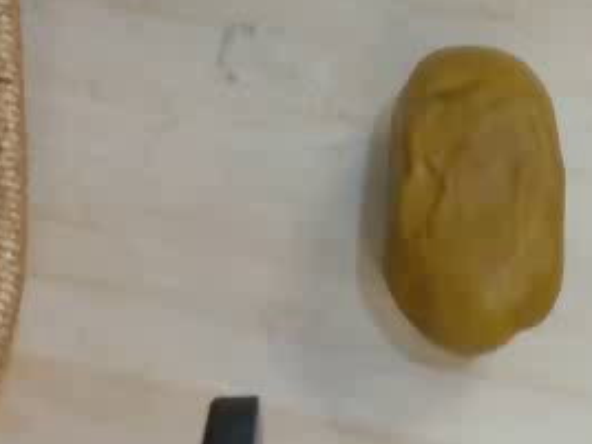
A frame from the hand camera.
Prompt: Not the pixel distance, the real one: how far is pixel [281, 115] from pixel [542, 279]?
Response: 0.12 m.

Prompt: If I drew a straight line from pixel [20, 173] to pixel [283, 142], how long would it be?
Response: 0.11 m.

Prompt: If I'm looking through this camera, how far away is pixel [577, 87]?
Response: 0.46 m.

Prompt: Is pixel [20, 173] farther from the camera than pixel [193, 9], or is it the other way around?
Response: Pixel [193, 9].

